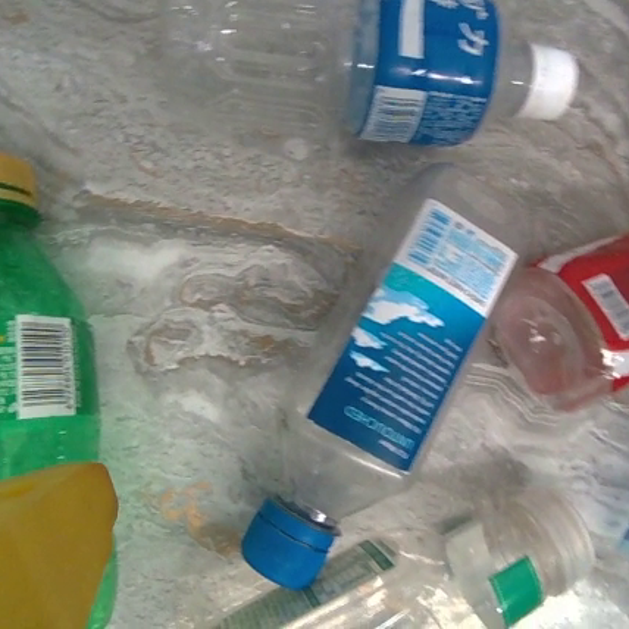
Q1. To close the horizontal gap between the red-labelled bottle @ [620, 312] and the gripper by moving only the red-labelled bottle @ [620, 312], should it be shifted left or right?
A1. left

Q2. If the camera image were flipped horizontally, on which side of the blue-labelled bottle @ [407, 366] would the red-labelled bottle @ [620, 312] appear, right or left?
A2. left

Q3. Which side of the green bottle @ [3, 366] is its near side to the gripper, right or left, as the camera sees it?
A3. right

